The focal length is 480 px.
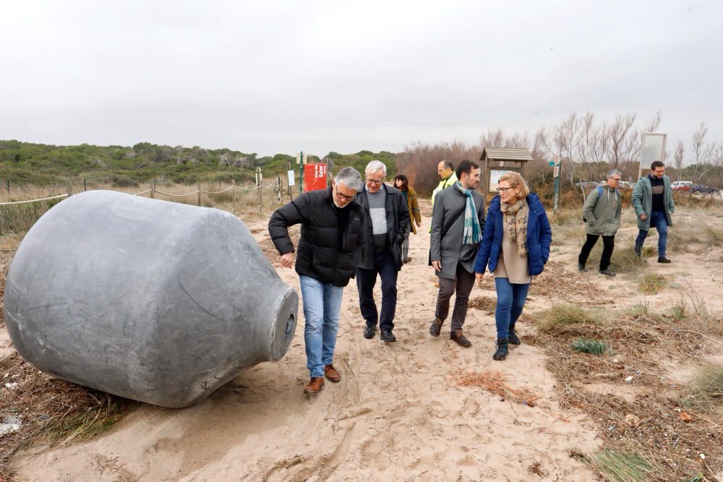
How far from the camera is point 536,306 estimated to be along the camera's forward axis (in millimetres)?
6062

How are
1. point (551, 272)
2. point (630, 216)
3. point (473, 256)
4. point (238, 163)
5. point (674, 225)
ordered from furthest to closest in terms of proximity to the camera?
point (238, 163) > point (630, 216) > point (674, 225) > point (551, 272) > point (473, 256)

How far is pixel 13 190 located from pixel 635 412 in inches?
733

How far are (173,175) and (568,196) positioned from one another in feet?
84.0

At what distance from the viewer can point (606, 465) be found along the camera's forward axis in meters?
2.81

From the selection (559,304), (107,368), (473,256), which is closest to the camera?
(107,368)

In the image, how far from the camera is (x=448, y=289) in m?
4.58

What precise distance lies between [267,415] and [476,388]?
1.63 metres

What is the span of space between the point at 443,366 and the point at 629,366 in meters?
1.56

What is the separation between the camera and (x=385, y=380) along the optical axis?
4.06 m

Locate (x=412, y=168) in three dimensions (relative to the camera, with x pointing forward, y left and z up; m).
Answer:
(26.45, -2.80, 4.01)

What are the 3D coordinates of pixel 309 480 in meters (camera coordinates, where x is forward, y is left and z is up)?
(2.78, 0.30, -1.38)

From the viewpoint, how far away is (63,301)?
285 cm

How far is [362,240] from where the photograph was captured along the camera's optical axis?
434cm

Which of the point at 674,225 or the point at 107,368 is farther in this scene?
the point at 674,225

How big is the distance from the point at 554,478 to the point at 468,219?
7.54 ft

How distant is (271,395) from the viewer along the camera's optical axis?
3713 millimetres

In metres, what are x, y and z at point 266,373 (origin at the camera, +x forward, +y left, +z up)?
(4.06, 0.80, -1.12)

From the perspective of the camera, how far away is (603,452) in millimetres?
2963

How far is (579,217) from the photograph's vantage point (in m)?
13.0

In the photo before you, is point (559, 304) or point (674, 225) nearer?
point (559, 304)

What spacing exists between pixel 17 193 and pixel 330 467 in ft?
52.6

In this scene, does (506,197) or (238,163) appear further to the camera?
(238,163)
